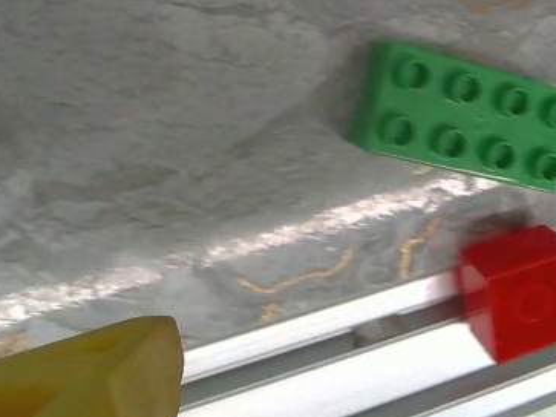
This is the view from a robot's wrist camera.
Operator: Suppose the planner mirrors the frame horizontally. Which side, left or right, holds the green brick at pixel (x=437, y=109)?
Robot: Left.
Operator: Should the camera swing left or right to carry the red lego at pixel (x=518, y=275) away from the centre of the view?
Robot: Left.
Operator: To put the green brick at pixel (x=437, y=109) dead centre, is aiming the camera a bit more to the right the correct fix?
Robot: Yes.
Operator: If y counts upward from the bottom of the image, does min(y of the red lego at pixel (x=518, y=275), y of the green brick at pixel (x=437, y=109)) equal the y of the red lego at pixel (x=518, y=275)?
Robot: Yes.
